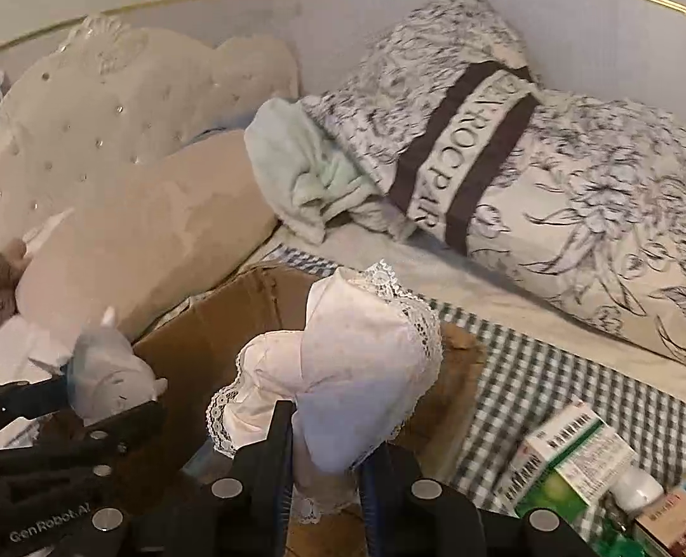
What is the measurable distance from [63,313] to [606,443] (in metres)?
0.627

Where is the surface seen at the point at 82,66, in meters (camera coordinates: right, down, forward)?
(-0.783, -0.680, 0.883)

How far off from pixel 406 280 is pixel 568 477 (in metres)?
0.400

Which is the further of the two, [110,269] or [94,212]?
[94,212]

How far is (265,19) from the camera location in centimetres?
139.8

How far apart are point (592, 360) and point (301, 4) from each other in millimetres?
1618

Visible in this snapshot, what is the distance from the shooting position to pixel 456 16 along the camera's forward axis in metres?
0.714

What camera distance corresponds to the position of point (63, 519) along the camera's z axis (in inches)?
3.39

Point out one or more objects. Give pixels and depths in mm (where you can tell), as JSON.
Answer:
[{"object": "checked blanket", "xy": [466, 530], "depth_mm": 60}, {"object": "white lace-trimmed cloth", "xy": [355, 370]}, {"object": "toy", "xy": [108, 370], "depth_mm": 164}, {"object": "green-white medicine box", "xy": [564, 458], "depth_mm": 233}, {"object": "small bottle", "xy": [634, 484], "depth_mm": 246}]

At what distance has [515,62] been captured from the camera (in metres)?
0.641

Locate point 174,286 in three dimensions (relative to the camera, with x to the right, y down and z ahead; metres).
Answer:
(-0.227, 0.008, 0.496)

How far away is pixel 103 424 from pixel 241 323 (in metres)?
0.223

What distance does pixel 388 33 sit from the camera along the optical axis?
2.557 feet

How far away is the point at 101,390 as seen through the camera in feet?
0.528

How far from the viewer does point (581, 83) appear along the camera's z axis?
0.885 meters

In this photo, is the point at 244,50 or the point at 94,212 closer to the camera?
the point at 94,212

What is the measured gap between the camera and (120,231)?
1.727 feet

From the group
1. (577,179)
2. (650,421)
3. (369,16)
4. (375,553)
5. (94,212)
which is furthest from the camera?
(369,16)
